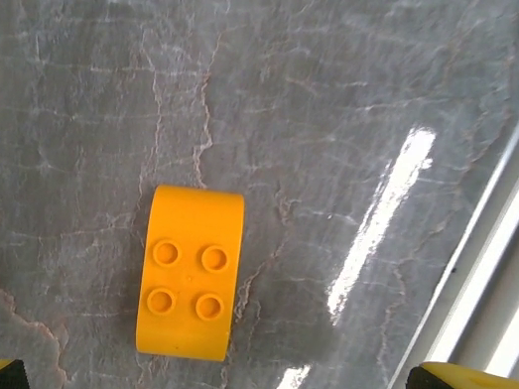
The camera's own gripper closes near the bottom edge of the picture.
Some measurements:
From this vantage point, how far off is the orange lego near 191,272? Give it in meters. Digits only.
Answer:
0.131
Give me the in-plane correction for aiming the gripper at the orange lego near 191,272. Give it in meters. Digits only. Positive means right and down.
Answer:
-0.009, -0.004
